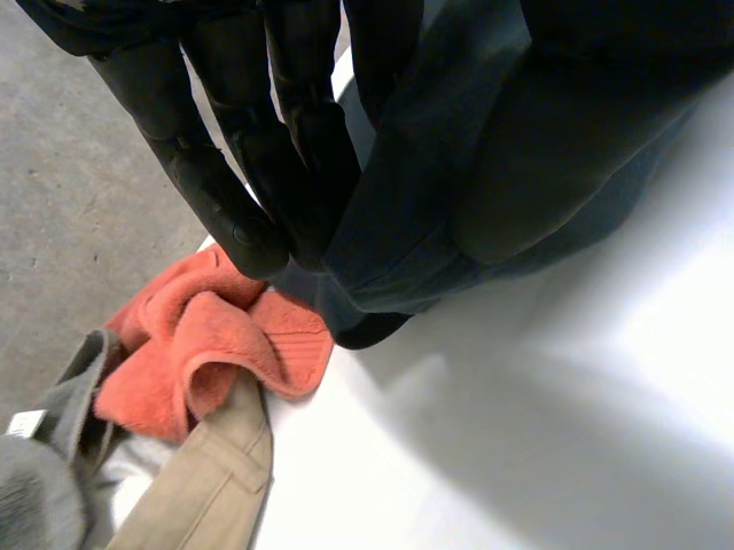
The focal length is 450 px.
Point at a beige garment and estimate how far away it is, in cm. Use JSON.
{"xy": [196, 482], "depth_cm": 26.6}
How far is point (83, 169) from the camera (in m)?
0.56
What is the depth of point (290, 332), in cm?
35.5
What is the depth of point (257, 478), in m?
0.27
